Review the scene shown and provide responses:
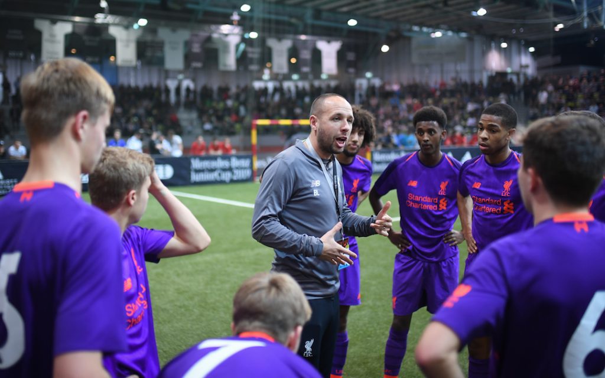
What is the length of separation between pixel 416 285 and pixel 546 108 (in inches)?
1023

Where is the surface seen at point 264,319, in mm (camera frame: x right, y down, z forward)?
(-120, 418, 1684)

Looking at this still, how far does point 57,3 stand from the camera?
25297 millimetres

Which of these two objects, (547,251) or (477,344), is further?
(477,344)

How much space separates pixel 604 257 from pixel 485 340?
98.5 inches

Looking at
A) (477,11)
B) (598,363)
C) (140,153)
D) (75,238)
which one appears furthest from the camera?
(477,11)

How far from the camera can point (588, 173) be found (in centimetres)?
169

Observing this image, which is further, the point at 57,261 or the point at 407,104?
the point at 407,104

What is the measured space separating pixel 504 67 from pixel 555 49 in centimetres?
499

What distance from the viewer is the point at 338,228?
3057mm

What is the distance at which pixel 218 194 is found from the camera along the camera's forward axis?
16.1 meters

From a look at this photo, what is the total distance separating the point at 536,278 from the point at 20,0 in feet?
90.0

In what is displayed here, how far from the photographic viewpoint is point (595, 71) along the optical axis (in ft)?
70.2

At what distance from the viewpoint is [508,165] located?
4.03 meters

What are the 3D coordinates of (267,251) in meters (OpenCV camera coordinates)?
(-0.59, 1.06, 8.94)

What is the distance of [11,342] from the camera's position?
1.49 meters

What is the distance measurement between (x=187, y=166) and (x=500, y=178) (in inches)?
602

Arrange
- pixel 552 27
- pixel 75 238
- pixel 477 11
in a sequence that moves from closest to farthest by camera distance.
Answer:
1. pixel 75 238
2. pixel 552 27
3. pixel 477 11

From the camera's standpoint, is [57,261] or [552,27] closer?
[57,261]

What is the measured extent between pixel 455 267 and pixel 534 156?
2.80 m

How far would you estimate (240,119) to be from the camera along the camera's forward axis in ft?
99.9

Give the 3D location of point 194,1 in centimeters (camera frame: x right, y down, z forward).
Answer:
(-567, -980, 2752)

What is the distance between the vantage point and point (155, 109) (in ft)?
93.8
